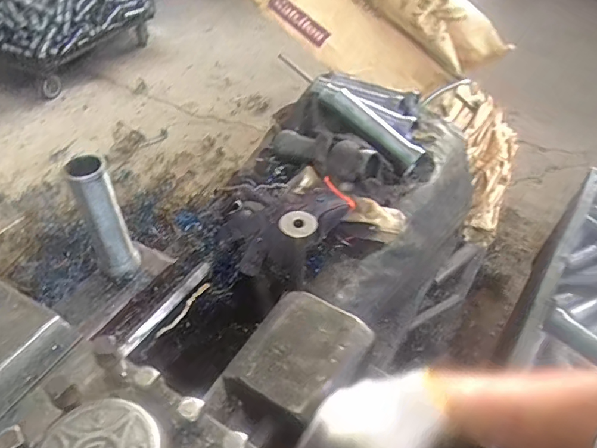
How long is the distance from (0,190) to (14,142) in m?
0.387

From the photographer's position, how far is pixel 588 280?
1193 mm

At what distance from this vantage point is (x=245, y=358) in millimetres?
502

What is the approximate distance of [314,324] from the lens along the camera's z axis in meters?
0.524

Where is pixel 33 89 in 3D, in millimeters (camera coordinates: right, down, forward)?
(-1347, -683, 2400)

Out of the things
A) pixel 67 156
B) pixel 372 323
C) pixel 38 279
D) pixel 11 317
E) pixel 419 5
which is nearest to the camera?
pixel 11 317

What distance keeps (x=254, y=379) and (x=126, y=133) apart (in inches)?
78.42

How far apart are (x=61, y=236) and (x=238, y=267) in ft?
4.264

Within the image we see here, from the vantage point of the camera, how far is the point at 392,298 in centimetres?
77.4

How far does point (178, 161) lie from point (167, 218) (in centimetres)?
40.2

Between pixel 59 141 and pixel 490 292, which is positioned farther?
pixel 59 141

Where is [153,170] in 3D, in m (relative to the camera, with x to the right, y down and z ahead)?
(-0.646, -0.240, 2.101)

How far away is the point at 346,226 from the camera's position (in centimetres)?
74.9

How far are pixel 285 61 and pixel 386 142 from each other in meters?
0.738

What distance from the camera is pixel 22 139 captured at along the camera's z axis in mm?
2245

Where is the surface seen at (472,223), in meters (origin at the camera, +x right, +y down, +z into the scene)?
(0.504, -0.003, 1.371)

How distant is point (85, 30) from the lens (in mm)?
2445

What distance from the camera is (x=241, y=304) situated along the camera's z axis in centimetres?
81.1

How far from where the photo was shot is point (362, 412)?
37.0 centimetres

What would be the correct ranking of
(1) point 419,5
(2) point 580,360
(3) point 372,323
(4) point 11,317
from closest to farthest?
1. (4) point 11,317
2. (3) point 372,323
3. (2) point 580,360
4. (1) point 419,5

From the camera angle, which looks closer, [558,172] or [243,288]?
[243,288]

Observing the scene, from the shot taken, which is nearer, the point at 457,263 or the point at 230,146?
the point at 457,263

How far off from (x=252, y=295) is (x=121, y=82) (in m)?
2.191
